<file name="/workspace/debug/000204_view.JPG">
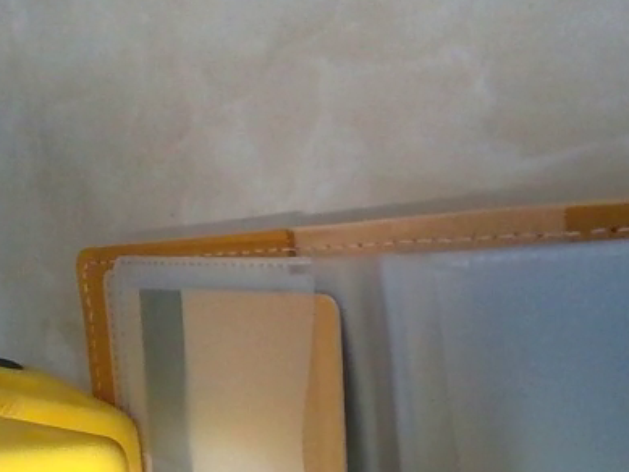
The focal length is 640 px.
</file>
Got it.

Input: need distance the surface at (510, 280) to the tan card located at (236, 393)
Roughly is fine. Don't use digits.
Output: Five centimetres.
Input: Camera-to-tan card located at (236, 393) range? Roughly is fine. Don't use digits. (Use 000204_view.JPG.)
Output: Eleven centimetres.
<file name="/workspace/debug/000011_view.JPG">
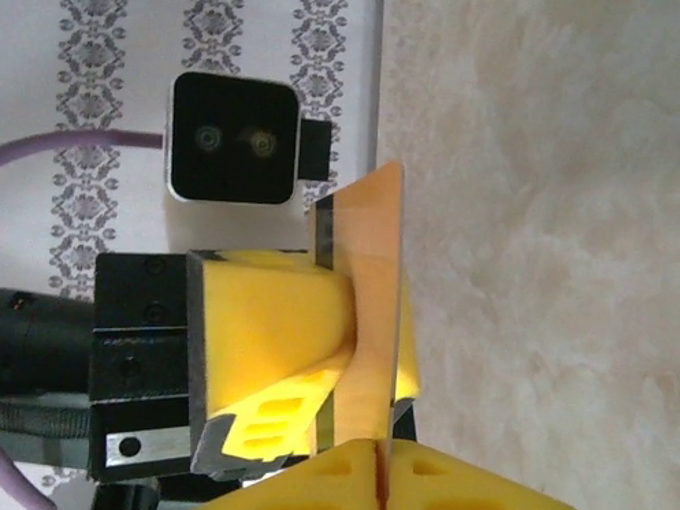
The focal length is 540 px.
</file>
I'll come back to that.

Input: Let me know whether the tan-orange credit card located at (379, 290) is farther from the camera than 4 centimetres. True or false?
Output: True.
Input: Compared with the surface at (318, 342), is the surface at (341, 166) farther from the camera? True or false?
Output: True.
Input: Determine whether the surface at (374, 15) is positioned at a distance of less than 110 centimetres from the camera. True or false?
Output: True.
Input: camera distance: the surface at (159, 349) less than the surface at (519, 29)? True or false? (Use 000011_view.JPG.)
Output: True.
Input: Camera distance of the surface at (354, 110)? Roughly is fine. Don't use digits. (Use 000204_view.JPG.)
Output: Ten centimetres.
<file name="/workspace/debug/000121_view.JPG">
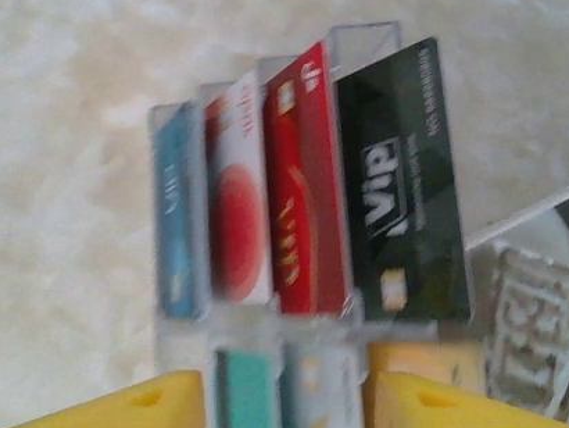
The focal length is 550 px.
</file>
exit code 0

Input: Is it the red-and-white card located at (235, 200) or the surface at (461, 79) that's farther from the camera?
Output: The surface at (461, 79).
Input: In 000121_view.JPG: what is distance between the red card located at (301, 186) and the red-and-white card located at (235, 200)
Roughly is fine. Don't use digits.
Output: Three centimetres.
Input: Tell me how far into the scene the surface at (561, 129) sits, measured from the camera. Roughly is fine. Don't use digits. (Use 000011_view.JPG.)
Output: Twenty-nine centimetres.
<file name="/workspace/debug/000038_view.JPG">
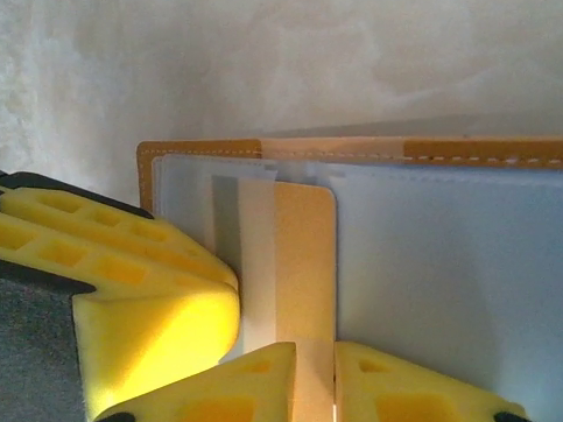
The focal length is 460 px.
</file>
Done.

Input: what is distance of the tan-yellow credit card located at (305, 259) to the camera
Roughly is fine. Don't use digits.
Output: Ten centimetres.
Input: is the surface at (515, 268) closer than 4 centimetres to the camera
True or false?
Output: False.
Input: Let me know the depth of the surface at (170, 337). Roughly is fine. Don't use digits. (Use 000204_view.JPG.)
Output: Twelve centimetres.
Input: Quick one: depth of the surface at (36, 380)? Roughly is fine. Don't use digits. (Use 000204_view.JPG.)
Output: Thirteen centimetres.
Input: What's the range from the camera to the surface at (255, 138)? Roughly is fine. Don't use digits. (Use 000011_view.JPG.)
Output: Eighteen centimetres.
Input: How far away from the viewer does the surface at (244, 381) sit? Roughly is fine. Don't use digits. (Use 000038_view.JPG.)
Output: Seven centimetres.
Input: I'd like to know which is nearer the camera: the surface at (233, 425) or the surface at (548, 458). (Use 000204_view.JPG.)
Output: The surface at (548, 458).
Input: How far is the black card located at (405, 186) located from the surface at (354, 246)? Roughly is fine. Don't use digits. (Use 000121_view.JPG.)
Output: Three centimetres.
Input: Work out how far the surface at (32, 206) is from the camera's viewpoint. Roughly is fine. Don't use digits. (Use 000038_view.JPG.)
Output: Eleven centimetres.
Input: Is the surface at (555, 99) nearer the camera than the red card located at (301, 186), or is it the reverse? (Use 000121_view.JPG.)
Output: The red card located at (301, 186).
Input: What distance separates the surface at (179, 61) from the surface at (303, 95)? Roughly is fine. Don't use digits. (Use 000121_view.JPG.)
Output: Eleven centimetres.
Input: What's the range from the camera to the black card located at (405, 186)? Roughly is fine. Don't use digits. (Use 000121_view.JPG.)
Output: Seventeen centimetres.
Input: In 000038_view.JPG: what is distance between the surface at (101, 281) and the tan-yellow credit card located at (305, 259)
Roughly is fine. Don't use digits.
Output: Four centimetres.
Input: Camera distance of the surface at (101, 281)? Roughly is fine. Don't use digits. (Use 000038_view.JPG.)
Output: Nine centimetres.
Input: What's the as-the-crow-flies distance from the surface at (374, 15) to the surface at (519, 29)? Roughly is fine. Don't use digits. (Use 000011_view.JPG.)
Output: Forty-two centimetres.
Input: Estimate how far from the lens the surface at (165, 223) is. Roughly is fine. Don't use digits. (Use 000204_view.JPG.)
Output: Twelve centimetres.
